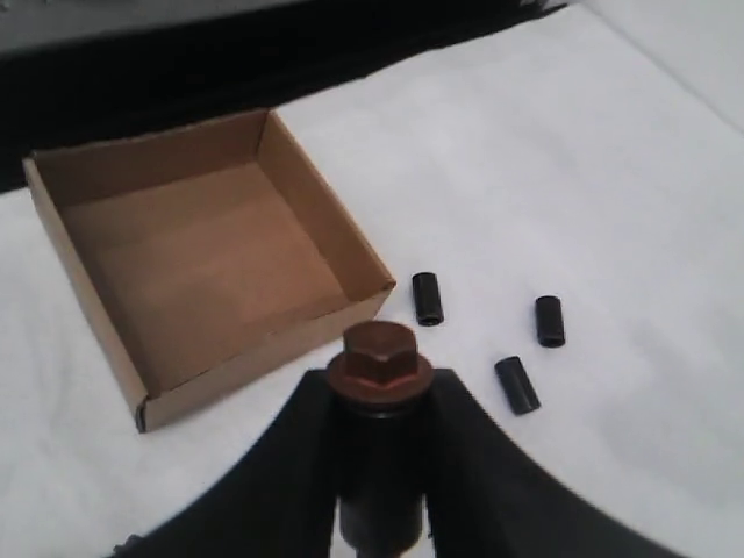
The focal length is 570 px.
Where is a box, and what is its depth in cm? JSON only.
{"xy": [350, 238], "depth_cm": 37.9}
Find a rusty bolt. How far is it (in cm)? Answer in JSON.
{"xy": [378, 355], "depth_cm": 10.3}
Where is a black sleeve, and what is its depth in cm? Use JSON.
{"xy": [517, 386], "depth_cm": 38.0}
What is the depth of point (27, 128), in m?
0.382
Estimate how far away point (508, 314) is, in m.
0.442
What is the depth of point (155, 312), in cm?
35.3
